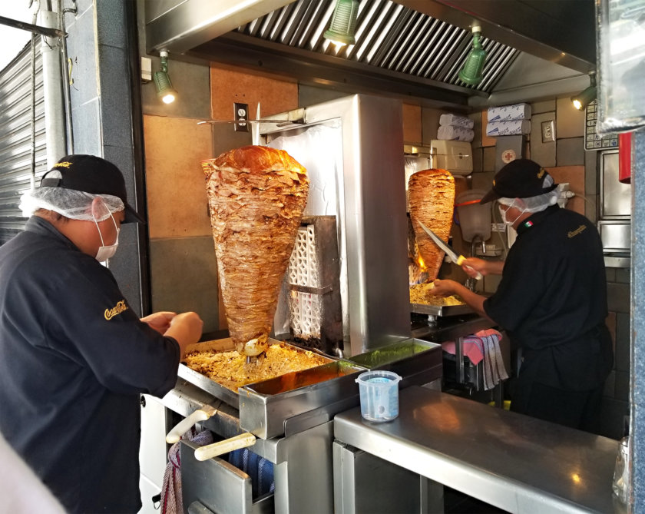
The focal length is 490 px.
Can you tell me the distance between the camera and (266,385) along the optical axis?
74.4 inches

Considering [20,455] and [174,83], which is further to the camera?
[174,83]

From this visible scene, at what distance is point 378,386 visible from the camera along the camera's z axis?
181 cm

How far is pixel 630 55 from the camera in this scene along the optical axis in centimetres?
97

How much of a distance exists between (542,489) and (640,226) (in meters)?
0.77

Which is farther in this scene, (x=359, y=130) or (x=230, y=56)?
(x=230, y=56)

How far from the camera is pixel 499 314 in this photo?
2684 millimetres

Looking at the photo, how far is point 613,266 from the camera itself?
4000 millimetres

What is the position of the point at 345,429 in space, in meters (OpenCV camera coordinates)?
(0.09, 0.65, 1.85)

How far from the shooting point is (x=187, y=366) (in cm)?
227

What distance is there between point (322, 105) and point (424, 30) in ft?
6.59

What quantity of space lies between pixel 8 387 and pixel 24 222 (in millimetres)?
2495

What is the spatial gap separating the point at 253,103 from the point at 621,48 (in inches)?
103

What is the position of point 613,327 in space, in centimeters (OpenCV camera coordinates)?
(241, 58, 408)

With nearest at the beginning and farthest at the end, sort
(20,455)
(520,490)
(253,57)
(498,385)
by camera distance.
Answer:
(520,490) → (20,455) → (253,57) → (498,385)

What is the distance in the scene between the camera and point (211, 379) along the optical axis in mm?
2088

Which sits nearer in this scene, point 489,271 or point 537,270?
point 537,270

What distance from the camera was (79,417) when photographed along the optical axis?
173 centimetres

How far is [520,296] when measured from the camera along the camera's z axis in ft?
8.65

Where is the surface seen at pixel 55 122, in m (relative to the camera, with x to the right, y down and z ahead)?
(-1.66, -0.84, 3.08)

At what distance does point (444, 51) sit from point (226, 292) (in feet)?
9.96

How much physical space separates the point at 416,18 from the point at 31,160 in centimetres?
301

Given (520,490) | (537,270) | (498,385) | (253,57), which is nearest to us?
(520,490)
